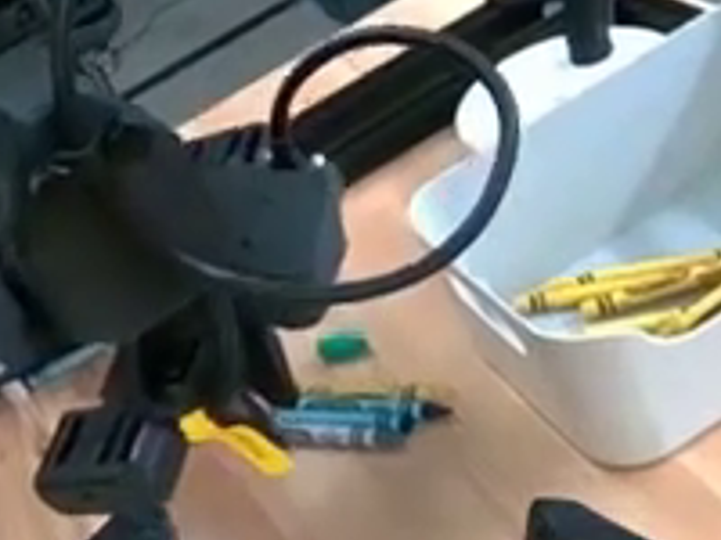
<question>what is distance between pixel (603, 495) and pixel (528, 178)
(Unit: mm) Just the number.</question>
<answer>149</answer>
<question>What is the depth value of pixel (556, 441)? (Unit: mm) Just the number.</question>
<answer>489</answer>
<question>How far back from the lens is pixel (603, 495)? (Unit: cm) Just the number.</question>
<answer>46.0</answer>
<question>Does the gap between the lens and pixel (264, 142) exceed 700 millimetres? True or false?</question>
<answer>False</answer>
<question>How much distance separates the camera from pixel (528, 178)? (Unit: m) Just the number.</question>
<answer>0.534</answer>
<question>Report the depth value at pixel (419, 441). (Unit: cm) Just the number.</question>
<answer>51.4</answer>
